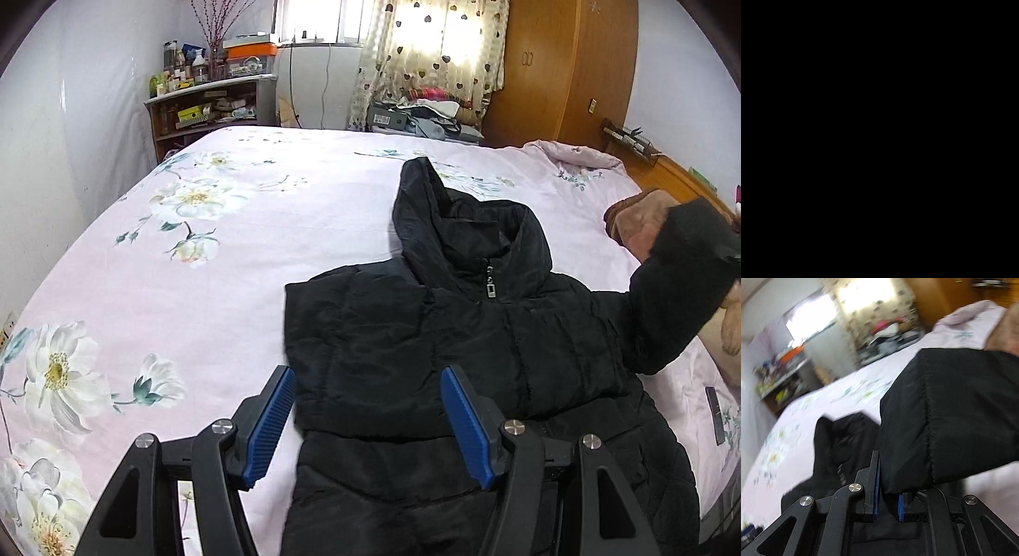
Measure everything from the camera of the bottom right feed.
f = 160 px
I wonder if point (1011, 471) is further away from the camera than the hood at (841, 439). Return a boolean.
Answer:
False
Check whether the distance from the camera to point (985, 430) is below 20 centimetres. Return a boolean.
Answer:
True
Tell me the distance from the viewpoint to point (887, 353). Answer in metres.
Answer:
Around 1.419 metres.
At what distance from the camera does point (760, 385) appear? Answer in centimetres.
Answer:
Point (760, 385) sits about 147.2 centimetres away.
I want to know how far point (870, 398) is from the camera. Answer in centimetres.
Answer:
That's 69.7 centimetres.
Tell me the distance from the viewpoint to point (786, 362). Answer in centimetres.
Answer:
Roughly 157.0 centimetres.
